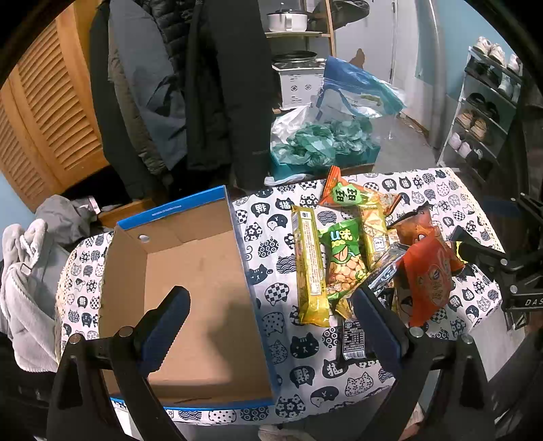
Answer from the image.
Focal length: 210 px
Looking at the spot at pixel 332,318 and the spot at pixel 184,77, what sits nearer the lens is the spot at pixel 332,318.
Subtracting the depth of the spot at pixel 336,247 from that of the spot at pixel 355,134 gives 17.2 cm.
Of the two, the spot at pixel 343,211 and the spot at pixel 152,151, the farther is the spot at pixel 152,151.
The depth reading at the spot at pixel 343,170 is 56.9 cm.
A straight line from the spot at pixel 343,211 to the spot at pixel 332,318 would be 22.0 cm long.
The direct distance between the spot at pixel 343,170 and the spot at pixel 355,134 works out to 12.1 cm.
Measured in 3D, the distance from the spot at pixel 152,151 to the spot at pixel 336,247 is 53.5 cm.
